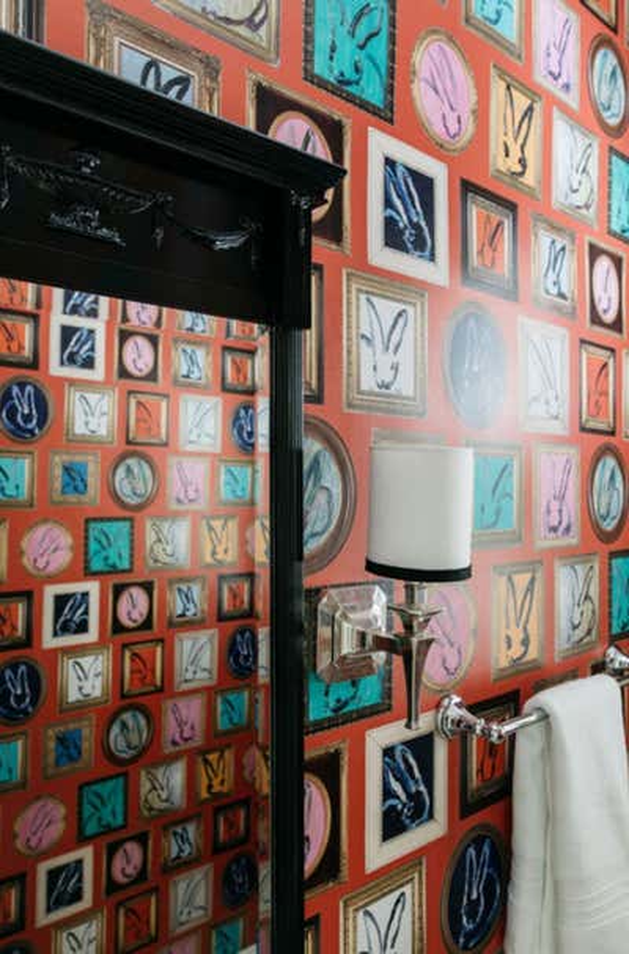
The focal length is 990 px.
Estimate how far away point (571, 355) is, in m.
1.506
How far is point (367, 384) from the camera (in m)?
1.151
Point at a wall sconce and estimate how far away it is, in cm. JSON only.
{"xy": [408, 557], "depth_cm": 103.7}
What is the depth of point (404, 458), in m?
1.044
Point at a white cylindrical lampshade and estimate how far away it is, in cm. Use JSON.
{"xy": [420, 511], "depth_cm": 104.0}
